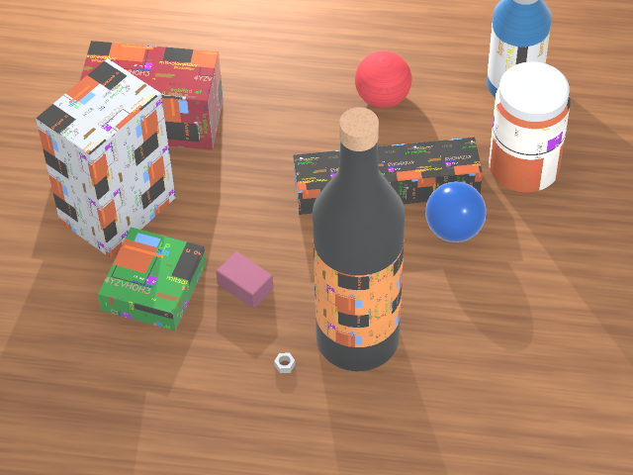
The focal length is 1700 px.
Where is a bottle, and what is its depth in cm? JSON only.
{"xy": [358, 252], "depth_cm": 137.6}
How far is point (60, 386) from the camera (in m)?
1.52
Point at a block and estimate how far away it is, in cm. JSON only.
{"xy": [244, 279], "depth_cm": 155.6}
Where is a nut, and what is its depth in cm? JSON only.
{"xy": [286, 367], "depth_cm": 151.7}
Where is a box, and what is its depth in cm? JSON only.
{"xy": [152, 278], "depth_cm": 155.2}
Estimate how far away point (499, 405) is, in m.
1.50
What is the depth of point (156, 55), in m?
1.65
